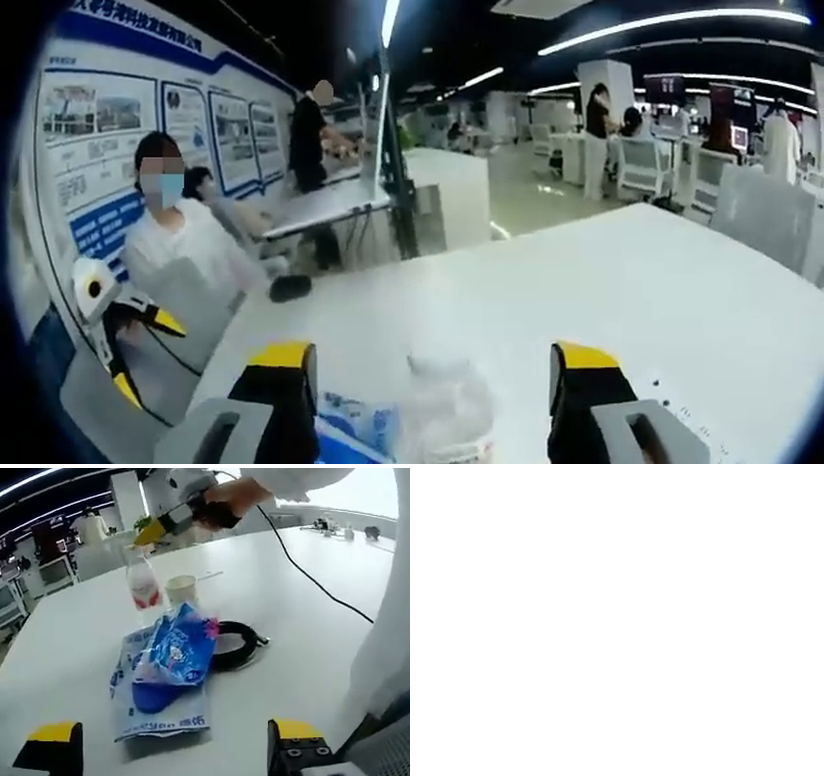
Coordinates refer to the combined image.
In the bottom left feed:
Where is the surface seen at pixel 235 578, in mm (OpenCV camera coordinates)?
(94, -128, 627)

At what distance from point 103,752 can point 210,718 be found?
13.4 centimetres

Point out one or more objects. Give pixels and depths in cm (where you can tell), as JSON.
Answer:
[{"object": "clear bottle", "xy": [142, 585]}, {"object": "white table", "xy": [66, 651], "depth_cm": 40.2}, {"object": "paper cup", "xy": [181, 589], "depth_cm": 38.7}, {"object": "black cable coil", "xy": [237, 642]}]

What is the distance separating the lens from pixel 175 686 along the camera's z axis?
10.20 inches

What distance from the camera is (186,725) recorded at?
211 millimetres

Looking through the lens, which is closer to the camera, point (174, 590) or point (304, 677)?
point (304, 677)

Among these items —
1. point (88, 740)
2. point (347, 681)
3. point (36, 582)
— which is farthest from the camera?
point (36, 582)

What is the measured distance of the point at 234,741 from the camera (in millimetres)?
201

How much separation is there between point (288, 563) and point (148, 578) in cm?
54.1

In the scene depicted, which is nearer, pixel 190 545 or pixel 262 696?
pixel 262 696

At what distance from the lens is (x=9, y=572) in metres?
2.322

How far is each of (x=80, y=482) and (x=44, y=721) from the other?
609.4cm

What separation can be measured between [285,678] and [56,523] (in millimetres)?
3709

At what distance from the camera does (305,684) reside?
25.1 centimetres

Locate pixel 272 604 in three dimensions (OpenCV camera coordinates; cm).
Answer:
(14.7, -3.7, 44.9)

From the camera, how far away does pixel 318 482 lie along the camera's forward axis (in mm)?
259

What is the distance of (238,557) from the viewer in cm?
84.6

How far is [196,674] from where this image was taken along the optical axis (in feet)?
0.875
